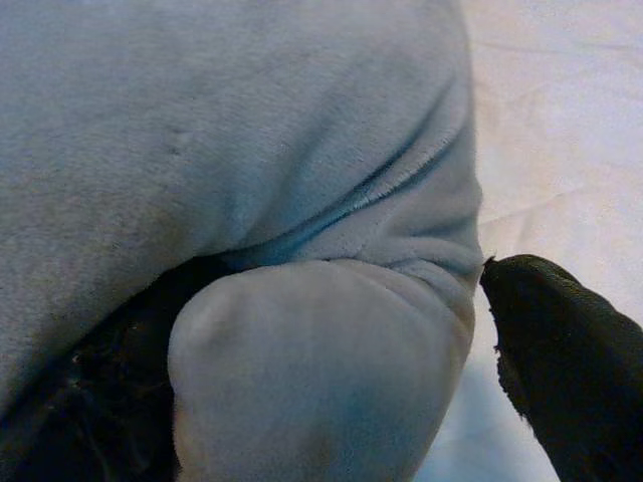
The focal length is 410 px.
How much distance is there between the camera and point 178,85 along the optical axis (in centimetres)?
6.5

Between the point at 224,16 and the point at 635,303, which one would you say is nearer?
the point at 224,16

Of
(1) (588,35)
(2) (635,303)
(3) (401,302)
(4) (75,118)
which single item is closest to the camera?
(4) (75,118)

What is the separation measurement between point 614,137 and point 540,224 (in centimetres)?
9.3

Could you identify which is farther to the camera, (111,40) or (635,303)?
(635,303)

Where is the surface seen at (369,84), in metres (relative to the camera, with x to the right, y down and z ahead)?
(0.010, -0.030, 0.080)

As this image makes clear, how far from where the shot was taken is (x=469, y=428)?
0.17m

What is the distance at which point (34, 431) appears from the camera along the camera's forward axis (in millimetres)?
53

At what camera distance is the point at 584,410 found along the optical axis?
0.216ft

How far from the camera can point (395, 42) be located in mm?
83

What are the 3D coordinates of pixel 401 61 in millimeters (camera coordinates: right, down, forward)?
(17, -37, 83)

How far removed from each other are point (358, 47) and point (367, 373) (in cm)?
6.1

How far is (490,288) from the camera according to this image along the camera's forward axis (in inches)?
4.05

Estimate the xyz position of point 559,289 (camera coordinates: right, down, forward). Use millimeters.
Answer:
(45, 9, 77)

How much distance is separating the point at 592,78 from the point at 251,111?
0.32 m

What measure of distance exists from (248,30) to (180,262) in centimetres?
4.2

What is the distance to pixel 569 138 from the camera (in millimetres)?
260

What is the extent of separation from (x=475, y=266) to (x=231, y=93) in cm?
7.0

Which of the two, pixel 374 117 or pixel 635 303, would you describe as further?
pixel 635 303

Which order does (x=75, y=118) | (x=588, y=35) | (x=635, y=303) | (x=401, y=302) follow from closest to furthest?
(x=75, y=118), (x=401, y=302), (x=635, y=303), (x=588, y=35)

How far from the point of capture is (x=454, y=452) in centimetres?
16.7

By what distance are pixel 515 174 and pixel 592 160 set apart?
0.161ft

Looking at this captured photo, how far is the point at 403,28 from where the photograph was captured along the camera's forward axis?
0.282 feet
